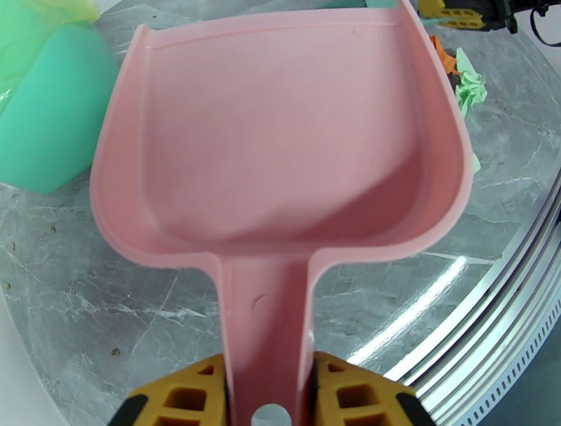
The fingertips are 185 mm off the table.
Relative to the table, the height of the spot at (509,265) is 0 mm.
